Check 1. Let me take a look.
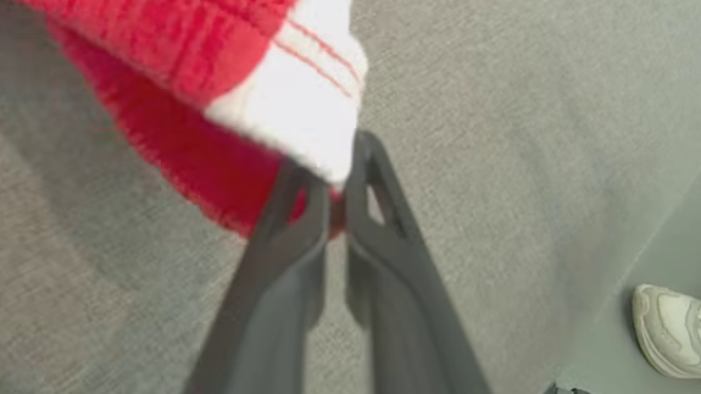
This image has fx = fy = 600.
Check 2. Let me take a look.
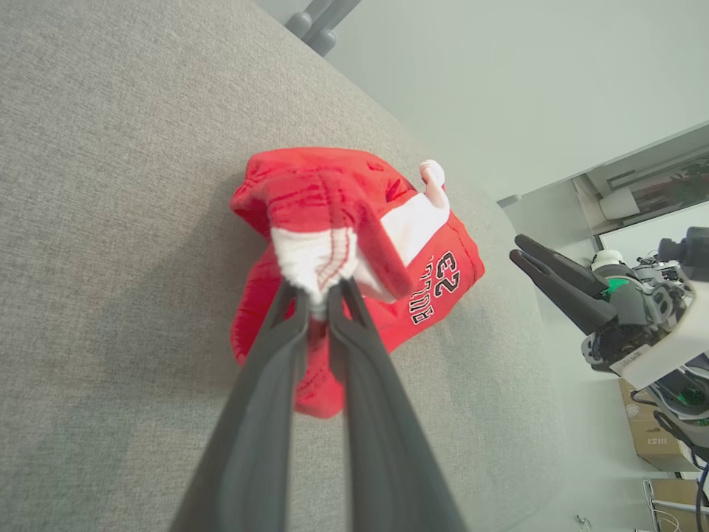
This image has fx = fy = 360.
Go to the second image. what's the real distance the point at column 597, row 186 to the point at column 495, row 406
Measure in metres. ~4.346 metres.
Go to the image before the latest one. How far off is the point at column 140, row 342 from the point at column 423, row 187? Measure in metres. ~0.116 metres.
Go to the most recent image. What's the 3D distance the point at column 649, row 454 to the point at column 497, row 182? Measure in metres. ~2.210 metres.
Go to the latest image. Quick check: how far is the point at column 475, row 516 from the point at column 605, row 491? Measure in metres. ~2.000 metres.
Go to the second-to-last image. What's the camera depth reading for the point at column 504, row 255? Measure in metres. ~0.250 metres.
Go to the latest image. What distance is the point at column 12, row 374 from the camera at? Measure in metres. ~0.122 metres.
